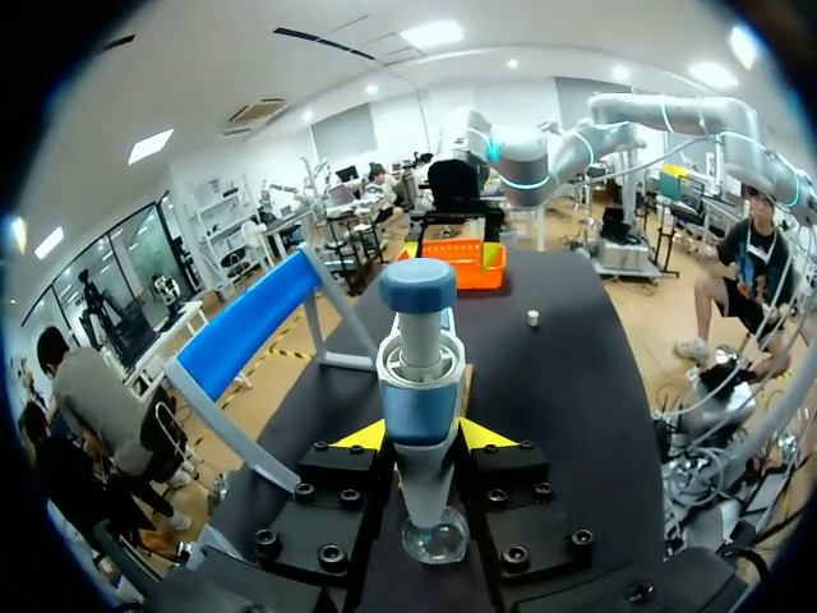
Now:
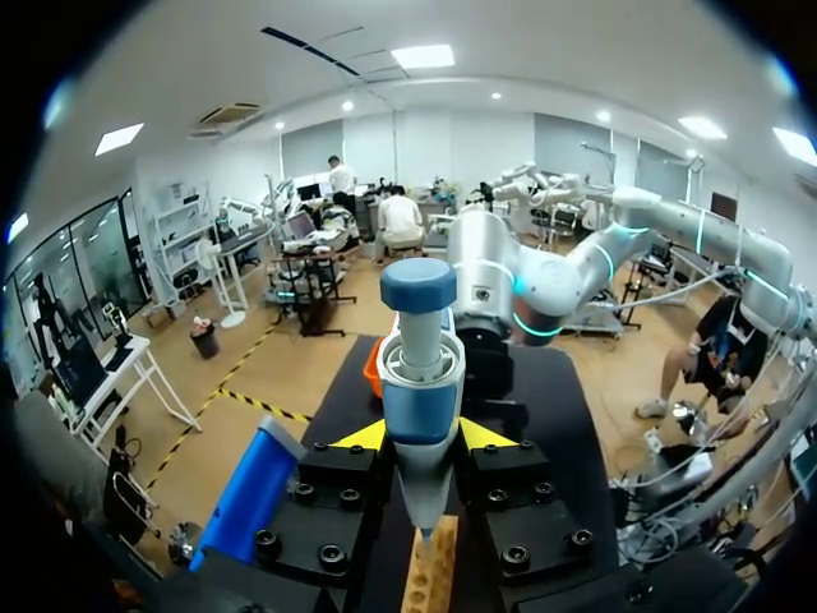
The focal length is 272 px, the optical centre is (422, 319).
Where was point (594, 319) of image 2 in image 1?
[630, 264]
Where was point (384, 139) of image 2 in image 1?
[413, 117]
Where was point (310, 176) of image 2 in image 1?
[346, 160]
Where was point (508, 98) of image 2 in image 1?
[526, 65]
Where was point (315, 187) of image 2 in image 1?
[352, 168]
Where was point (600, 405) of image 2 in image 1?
[640, 343]
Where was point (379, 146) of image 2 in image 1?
[409, 123]
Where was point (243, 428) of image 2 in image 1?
[292, 379]
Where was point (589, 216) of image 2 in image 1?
[617, 169]
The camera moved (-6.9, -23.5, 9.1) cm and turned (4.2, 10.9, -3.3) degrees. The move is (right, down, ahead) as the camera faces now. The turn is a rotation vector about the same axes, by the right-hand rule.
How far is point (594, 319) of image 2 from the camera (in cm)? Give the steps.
In image 1: (630, 264)
Lens distortion: too large to triangulate
Depth ≈ 202.5 cm
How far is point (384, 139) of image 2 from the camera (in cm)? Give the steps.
In image 1: (413, 117)
Lens distortion: too large to triangulate
Depth ≈ 441.1 cm
